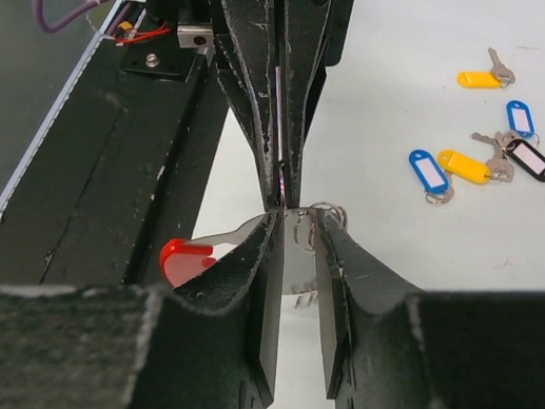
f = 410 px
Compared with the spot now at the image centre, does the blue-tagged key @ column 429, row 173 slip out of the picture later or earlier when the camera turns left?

earlier

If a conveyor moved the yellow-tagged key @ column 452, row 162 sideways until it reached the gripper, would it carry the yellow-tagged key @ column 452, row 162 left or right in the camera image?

left

